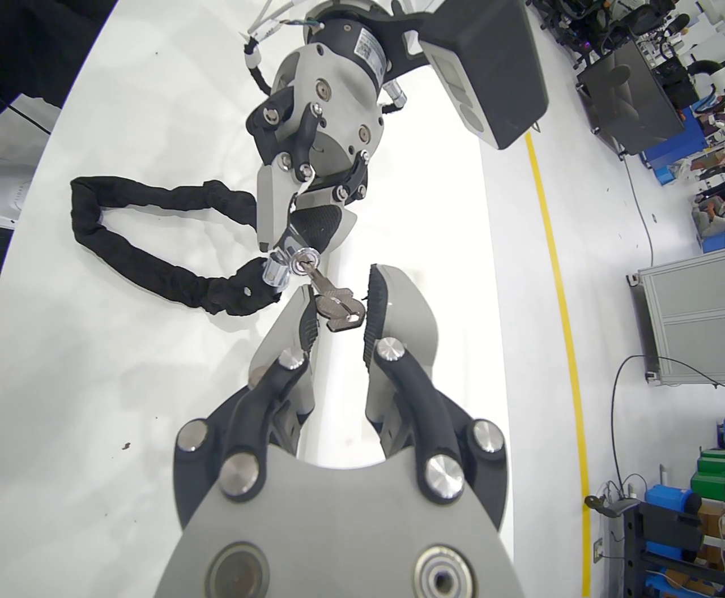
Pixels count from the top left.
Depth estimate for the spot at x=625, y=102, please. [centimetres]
224.5 centimetres

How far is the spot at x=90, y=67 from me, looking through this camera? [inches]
10.4 inches

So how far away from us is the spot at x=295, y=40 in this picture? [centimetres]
37.4 centimetres

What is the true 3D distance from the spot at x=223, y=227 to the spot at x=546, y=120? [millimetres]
2849 millimetres

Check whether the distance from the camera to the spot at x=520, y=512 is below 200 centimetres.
yes

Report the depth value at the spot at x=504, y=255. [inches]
57.1 inches

